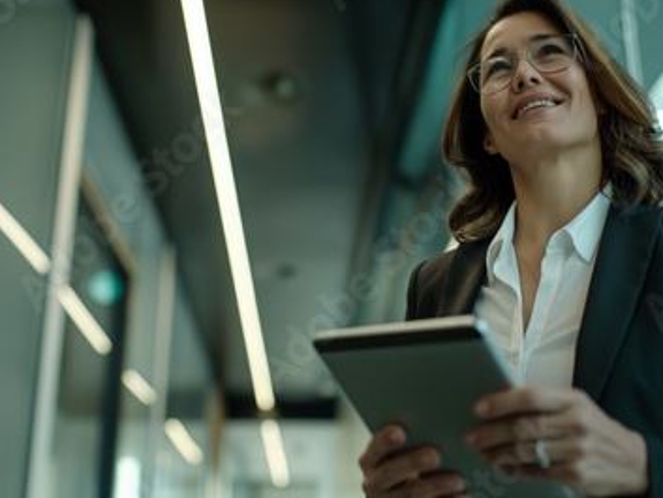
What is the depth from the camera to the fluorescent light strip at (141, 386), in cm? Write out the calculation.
Edges: (123, 370), (154, 403)
Physical span parallel to the image plane ≈ 24.8 cm
Span in pixels = sqrt((154 - 123)^2 + (403 - 370)^2) = 45 px
Focal length ≈ 950 px
Depth = focal length * physical span / span in pixels = 950 * 24.8 / 45 = 523.6 cm
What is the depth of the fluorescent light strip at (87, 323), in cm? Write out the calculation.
Edges: (59, 286), (108, 353)
Physical span parallel to the image plane ≈ 34.2 cm
Span in pixels = sqrt((108 - 59)^2 + (353 - 286)^2) = 83 px
Depth = focal length * physical span / span in pixels = 950 * 34.2 / 83 = 391.4 cm
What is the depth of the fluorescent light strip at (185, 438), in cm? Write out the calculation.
Edges: (167, 419), (199, 464)
Physical span parallel to the image plane ≈ 41.2 cm
Span in pixels = sqrt((199 - 167)^2 + (464 - 419)^2) = 55 px
Depth = focal length * physical span / span in pixels = 950 * 41.2 / 55 = 711.6 cm
